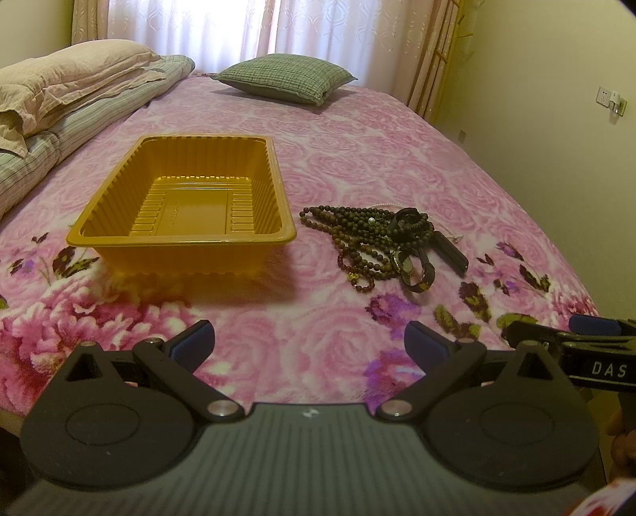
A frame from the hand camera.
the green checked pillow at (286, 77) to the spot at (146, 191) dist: 702mm.
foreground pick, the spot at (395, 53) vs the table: Not visible.
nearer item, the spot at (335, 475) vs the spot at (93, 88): The spot at (335, 475).
